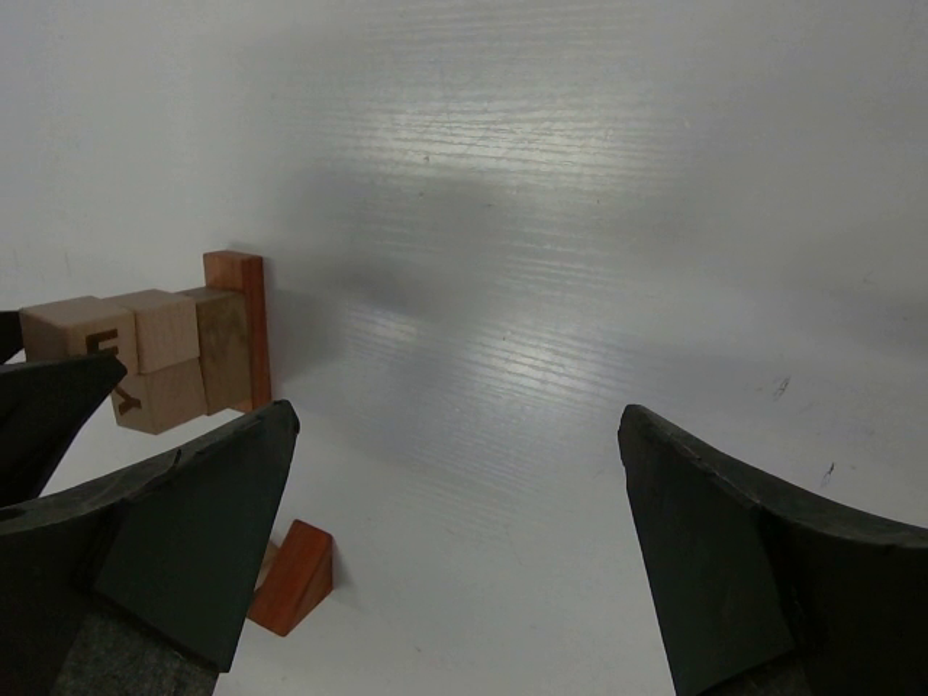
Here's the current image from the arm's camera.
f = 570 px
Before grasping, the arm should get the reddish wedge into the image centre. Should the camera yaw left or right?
Left

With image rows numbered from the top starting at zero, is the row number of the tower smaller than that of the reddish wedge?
Yes

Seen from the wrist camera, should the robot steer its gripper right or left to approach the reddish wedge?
Left

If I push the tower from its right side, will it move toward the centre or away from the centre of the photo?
Away from the centre

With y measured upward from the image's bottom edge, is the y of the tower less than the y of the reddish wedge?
No

